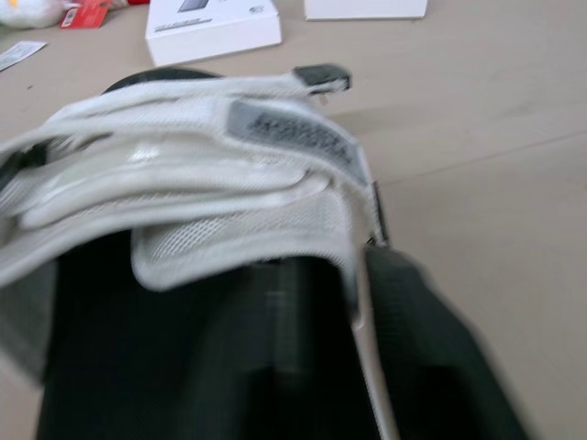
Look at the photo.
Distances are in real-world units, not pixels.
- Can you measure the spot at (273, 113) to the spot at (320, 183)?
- 0.025 meters
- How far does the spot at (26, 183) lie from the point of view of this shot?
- 0.100 meters
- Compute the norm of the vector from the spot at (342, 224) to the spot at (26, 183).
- 0.090 meters
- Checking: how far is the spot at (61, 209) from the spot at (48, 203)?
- 0.005 meters
